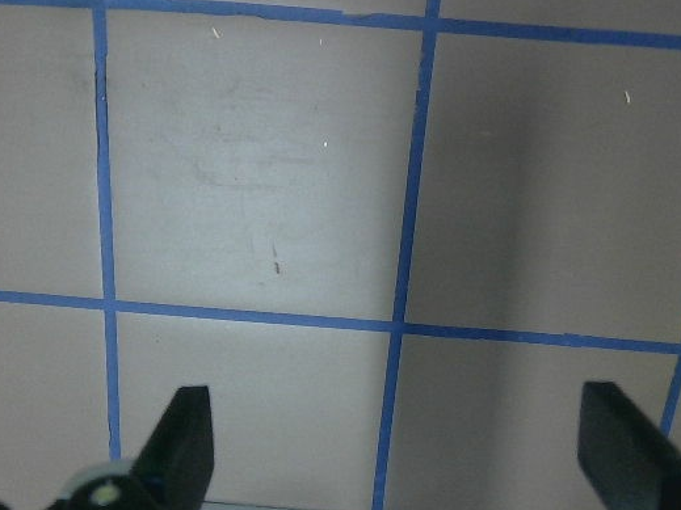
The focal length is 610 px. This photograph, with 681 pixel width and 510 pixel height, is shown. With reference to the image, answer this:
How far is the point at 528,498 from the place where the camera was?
1.808ft

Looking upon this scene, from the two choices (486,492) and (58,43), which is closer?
(58,43)

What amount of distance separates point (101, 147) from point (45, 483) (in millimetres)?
318

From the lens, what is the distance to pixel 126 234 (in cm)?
48.9

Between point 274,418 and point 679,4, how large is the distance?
44.8 centimetres

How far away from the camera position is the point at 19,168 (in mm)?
477

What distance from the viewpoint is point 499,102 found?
0.447m

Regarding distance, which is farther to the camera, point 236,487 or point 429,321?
point 236,487

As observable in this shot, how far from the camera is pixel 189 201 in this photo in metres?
0.479

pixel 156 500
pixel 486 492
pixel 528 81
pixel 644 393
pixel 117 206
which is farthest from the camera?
pixel 486 492

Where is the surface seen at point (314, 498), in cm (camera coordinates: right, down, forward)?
(-2.4, 22.1, 56.0)

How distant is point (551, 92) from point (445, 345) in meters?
0.215

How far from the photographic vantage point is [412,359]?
513 mm

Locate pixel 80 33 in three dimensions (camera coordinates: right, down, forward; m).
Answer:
(-0.188, -0.161, 0.444)

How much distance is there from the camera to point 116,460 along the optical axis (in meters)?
0.556

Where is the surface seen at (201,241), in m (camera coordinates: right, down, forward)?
(-0.110, -0.010, 0.489)

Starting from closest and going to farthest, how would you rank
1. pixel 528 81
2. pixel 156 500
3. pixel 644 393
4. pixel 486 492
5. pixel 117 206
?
pixel 156 500 < pixel 528 81 < pixel 117 206 < pixel 644 393 < pixel 486 492

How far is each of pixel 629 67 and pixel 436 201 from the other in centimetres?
16.7

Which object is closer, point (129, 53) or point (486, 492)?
point (129, 53)

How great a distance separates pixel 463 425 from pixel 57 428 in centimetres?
35.7

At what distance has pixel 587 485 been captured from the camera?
0.545 metres

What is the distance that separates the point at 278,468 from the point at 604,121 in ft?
1.300

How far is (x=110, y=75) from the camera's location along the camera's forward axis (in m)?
0.452
